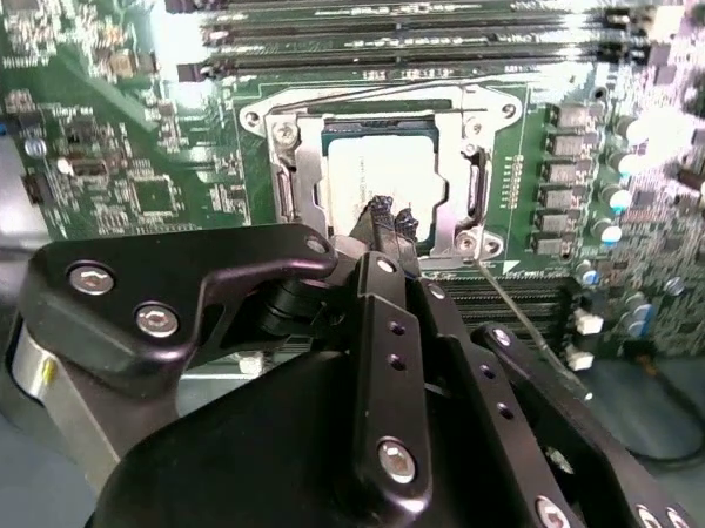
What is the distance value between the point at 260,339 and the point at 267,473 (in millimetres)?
48

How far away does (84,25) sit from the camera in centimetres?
15.9

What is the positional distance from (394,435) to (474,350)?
0.132ft

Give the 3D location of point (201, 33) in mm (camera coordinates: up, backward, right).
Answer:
(77, -154, -50)

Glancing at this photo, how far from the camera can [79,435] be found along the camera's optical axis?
0.217ft

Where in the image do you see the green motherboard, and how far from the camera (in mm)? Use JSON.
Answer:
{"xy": [125, 139], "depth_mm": 178}

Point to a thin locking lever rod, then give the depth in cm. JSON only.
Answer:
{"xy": [525, 319], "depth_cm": 21.0}

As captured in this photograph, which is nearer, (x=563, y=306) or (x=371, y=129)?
(x=371, y=129)

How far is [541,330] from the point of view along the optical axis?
21.4cm

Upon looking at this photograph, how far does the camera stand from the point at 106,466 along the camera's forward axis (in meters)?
0.062

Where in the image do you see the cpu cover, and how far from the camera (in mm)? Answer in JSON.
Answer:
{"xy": [474, 191], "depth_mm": 179}

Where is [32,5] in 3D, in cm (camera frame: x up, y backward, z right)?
(8.9, -15.6, -11.0)

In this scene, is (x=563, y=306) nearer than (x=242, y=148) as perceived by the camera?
No

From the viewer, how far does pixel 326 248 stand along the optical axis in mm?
114

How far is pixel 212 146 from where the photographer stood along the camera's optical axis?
0.179m

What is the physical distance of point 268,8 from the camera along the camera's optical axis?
15.2 cm

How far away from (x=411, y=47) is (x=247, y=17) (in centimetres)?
5.6

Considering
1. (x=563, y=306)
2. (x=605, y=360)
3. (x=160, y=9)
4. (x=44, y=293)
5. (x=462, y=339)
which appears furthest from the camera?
(x=605, y=360)

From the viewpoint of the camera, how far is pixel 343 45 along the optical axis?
0.519ft

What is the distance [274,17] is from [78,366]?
13.1 cm
